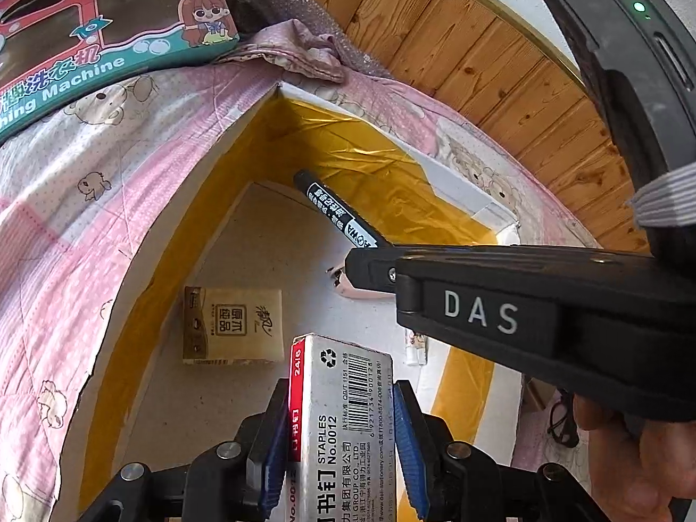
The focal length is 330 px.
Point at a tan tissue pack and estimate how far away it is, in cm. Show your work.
Pixel: (232, 326)
Edges: (232, 363), (233, 288)
Size in pixels = sqrt((233 - 232)^2 + (363 - 288)^2) = 75 px
Actual size ≈ 5.5 cm
Distance = focal length * actual size / size in pixels = 330 * 5.5 / 75 = 24.2 cm
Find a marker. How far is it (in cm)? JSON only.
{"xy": [338, 209], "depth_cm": 17.0}
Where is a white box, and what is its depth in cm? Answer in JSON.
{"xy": [195, 193], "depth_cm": 17.0}
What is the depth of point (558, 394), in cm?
37.6
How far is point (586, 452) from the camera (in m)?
0.37
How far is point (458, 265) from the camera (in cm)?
6.1
